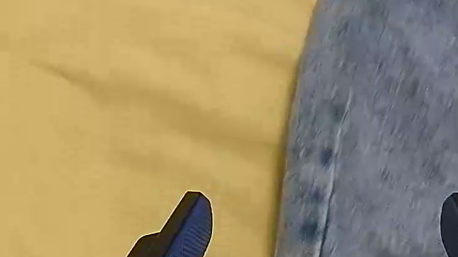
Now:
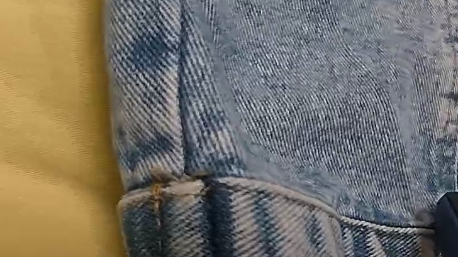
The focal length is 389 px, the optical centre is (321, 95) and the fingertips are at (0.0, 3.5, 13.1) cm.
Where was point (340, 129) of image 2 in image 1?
[437, 254]
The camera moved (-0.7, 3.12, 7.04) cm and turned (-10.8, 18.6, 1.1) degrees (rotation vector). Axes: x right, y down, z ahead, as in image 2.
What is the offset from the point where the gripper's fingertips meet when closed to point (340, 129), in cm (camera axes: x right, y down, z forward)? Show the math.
Match in image 1: (437, 254)
Lens distortion: too large to triangulate
Depth ≈ 11.7 cm
Right of the camera = (x − centre x) × depth / focal length = (340 − 321) × 11.7 / 389 = 0.6 cm
Down from the camera = (y − centre y) × depth / focal length = (129 − 95) × 11.7 / 389 = 1.0 cm
Offset = (right, down, depth) − fingertips = (0.6, 1.0, 11.7) − (0.0, 3.5, 13.1) = (0.6, -2.5, -1.4) cm
Would closing now pinch that exact spot? no
